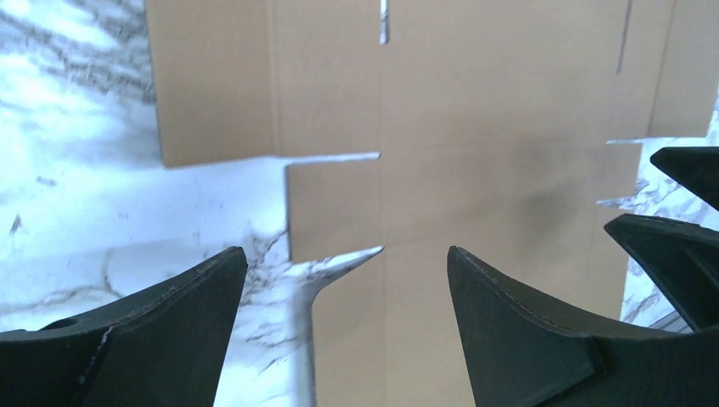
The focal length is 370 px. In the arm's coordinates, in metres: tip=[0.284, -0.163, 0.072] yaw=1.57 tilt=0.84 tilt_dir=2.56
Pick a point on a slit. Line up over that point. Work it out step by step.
Slit: pixel (627, 17)
Spot straight below the gripper: (292, 224)
Error right in the image ≈ 0.313 m
Error up in the image ≈ 0.148 m
Image right, in the arm's axes = (cos(yaw), sin(yaw)) = (cos(1.57), sin(1.57)) = (0.001, 1.000)
Image up, in the arm's axes = (-sin(yaw), cos(yaw)) = (-1.000, 0.001)
Move = error right · image right + error up · image up = 0.313 · (0.001, 1.000) + 0.148 · (-1.000, 0.001) = (-0.148, 0.313) m
New position = tip + move = (0.284, -0.163) + (-0.148, 0.313) = (0.136, 0.150) m
Length of the move = √((-0.148)² + 0.313²) = 0.346 m
Lined up before the move (within 0.02 m)? 0.346 ≥ 0.02, so no
